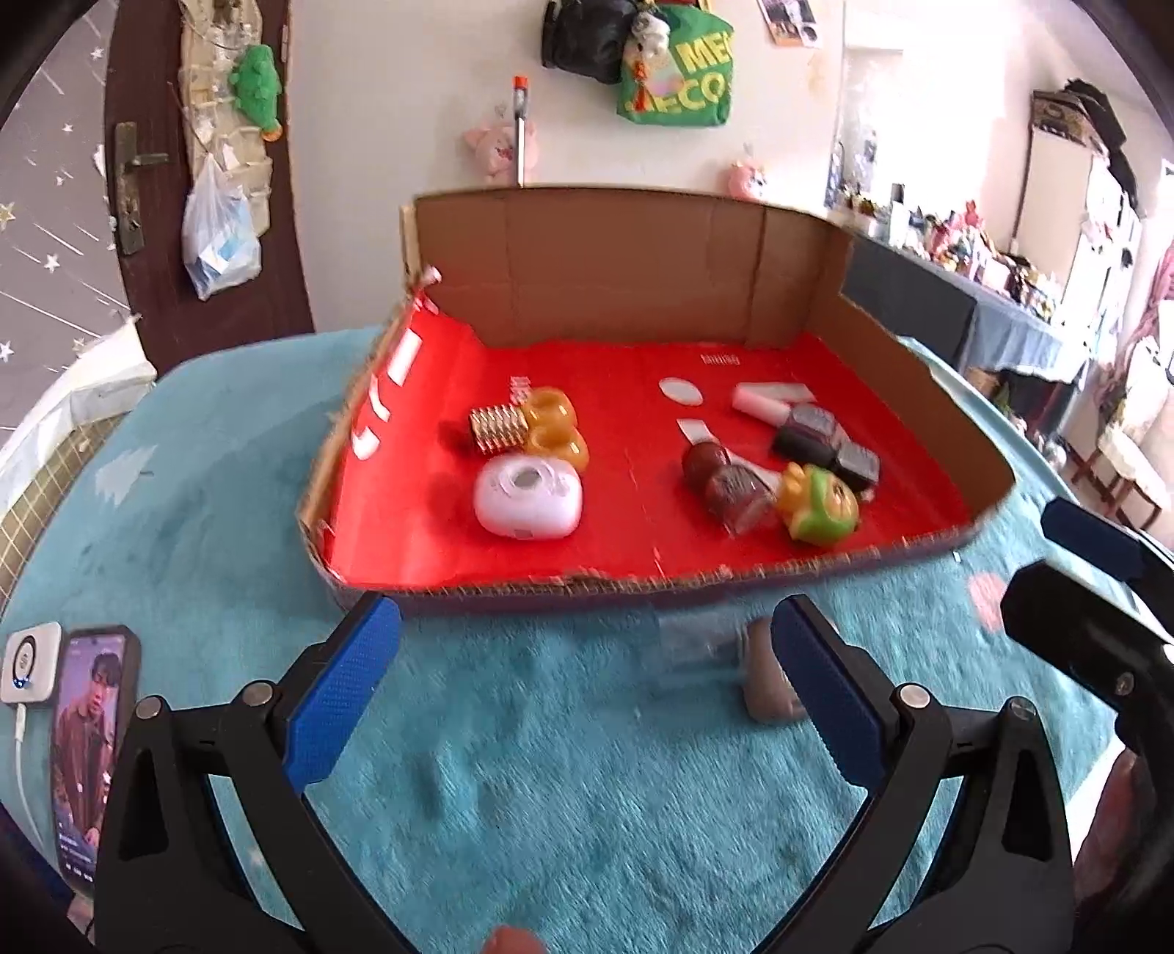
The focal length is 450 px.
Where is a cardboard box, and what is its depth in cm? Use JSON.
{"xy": [613, 266], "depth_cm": 33.8}
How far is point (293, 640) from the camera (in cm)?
16.7
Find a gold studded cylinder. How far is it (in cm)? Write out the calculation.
Location: (499, 428)
Edge pixels: (472, 434), (526, 420)
Apparent size = √((526 − 472)² + (434 − 420)²) = 56 px
Actual size ≈ 3.2 cm
Depth = focal length × actual size ÷ apparent size = 450 × 3.2 ÷ 56 = 25.7 cm
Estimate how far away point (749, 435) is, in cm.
29.5
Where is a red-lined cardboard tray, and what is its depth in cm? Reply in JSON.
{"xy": [560, 306], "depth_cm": 35.7}
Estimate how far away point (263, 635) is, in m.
0.166
